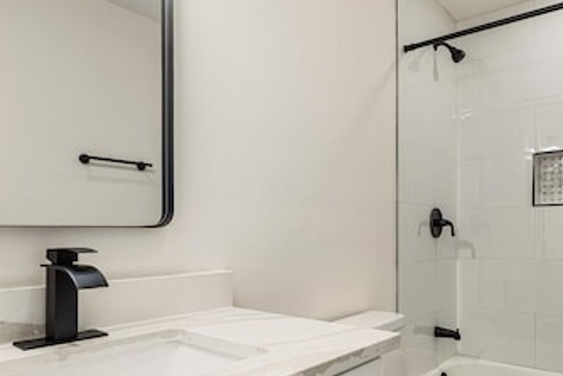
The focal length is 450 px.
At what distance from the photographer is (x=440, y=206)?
239cm

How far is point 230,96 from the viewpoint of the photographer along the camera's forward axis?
1.33m

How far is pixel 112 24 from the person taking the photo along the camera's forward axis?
3.62ft

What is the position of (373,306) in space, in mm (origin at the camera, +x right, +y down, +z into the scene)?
(388, 501, 1837)

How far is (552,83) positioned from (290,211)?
1693 millimetres

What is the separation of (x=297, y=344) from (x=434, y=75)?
1978mm

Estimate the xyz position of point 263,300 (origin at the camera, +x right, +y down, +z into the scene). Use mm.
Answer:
(-52, 351, 1356)

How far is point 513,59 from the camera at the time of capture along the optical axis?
2.45 m

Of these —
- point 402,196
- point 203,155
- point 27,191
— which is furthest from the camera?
point 402,196

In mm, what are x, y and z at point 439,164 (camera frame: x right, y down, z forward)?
(848, -117, 2406)

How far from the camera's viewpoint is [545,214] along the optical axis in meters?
2.26

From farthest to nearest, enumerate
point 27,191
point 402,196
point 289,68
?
point 402,196
point 289,68
point 27,191

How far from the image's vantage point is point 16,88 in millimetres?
938

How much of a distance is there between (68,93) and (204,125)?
35cm

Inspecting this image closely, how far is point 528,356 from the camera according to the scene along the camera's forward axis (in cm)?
221

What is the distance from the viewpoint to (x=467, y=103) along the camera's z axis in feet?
8.47

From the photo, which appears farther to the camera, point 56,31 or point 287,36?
point 287,36

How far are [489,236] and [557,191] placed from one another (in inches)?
15.8

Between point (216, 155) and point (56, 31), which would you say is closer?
point (56, 31)

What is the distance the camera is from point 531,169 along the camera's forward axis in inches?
91.8

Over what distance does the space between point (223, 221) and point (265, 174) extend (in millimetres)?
230

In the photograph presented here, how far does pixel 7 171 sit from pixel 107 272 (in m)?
0.28

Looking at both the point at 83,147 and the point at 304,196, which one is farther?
the point at 304,196
